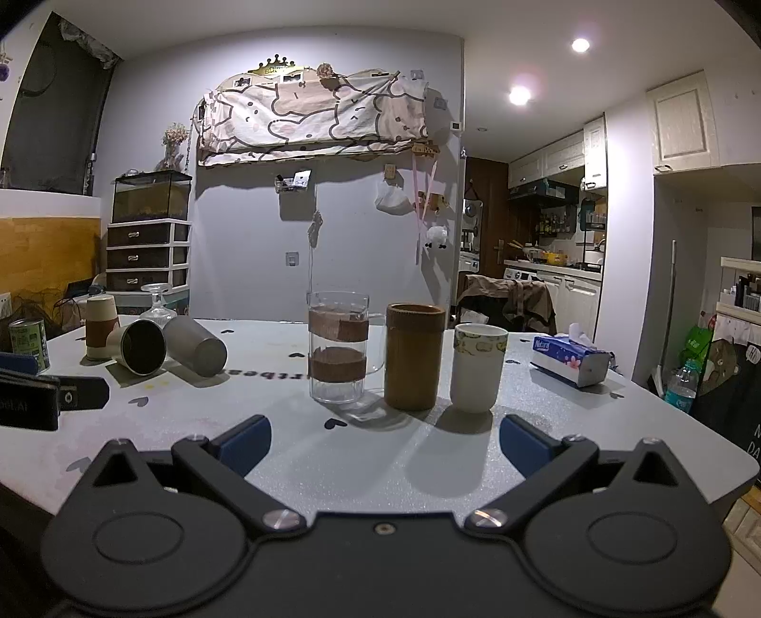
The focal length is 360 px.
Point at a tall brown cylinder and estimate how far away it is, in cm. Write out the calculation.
Location: (413, 327)
Edge pixels: (386, 356), (440, 358)
Size in pixels = sqrt((440 - 386)^2 + (358 - 356)^2) = 54 px
Physical size: about 6.3 cm
Distance from the camera = focal length * physical size / size in pixels = 360 * 6.3 / 54 = 42.0 cm
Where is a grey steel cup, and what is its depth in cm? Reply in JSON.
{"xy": [191, 344], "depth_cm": 43.6}
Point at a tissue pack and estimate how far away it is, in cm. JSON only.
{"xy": [571, 361], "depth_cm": 49.3}
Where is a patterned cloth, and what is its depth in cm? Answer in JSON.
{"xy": [299, 114], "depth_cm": 118.8}
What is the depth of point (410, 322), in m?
0.393
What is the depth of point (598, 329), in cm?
185.7
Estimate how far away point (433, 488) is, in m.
0.267
